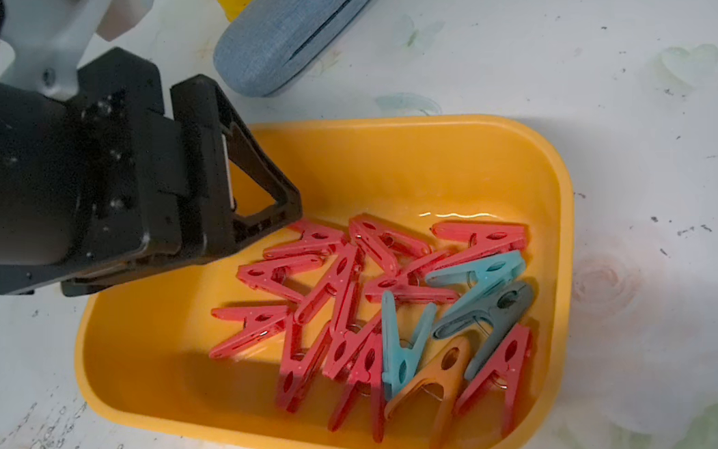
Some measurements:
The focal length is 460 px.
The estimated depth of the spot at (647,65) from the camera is 305 mm.
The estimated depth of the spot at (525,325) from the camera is 239 mm.
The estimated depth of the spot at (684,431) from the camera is 192 mm.
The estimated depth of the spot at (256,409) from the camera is 273 mm.
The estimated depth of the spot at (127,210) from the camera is 172 mm.
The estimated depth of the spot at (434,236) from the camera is 294 mm.
